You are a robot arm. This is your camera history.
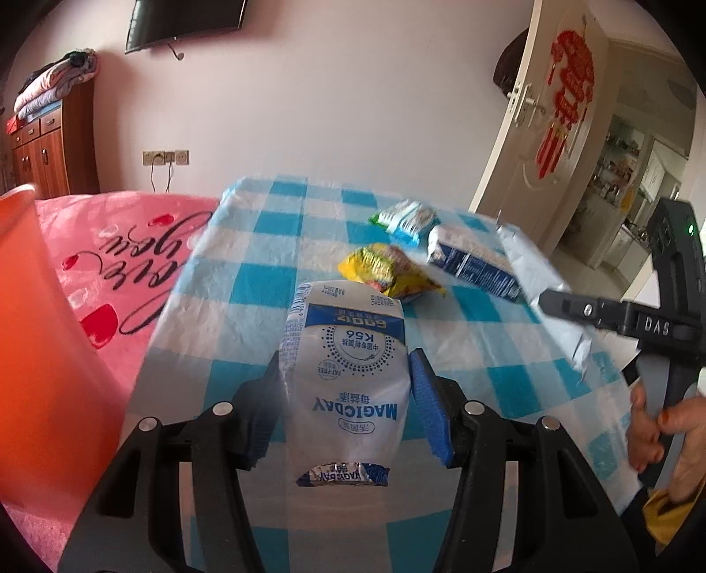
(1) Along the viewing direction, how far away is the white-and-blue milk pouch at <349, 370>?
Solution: 103 mm
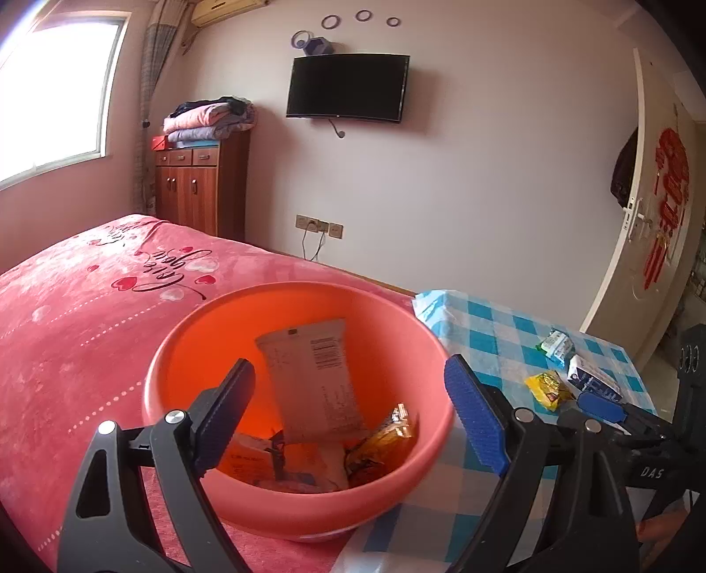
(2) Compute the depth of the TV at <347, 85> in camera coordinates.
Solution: 1220 mm
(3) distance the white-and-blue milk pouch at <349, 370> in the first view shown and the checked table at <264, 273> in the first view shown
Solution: 173 mm
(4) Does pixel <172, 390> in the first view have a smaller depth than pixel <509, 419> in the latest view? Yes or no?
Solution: No
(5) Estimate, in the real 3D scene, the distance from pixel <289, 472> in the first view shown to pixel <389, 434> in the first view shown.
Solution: 84 mm
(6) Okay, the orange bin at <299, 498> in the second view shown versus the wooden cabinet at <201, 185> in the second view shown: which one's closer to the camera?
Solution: The orange bin
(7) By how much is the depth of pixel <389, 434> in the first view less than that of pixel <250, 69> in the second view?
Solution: 1321 mm
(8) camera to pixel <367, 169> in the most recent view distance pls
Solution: 1481 mm
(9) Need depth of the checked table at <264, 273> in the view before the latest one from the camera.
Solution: 250 mm
